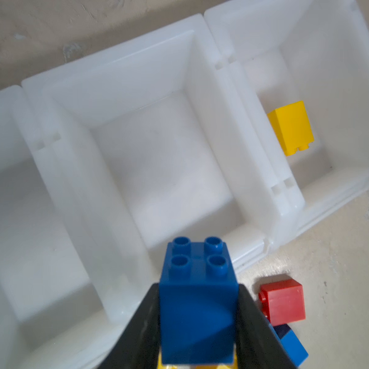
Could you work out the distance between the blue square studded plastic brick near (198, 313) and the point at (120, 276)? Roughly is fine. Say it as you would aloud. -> Six centimetres
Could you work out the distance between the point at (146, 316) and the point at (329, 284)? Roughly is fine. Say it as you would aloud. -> Twenty-four centimetres
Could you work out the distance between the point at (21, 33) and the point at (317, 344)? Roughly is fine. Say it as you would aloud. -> Forty-two centimetres
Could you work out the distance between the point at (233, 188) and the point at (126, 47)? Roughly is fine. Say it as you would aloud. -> Fourteen centimetres
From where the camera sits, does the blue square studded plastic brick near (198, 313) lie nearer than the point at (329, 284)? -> Yep
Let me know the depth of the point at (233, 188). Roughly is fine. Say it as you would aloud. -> Twenty centimetres
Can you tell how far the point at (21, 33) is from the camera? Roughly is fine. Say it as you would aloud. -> Twenty centimetres
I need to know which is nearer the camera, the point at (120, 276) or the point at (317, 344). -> The point at (120, 276)
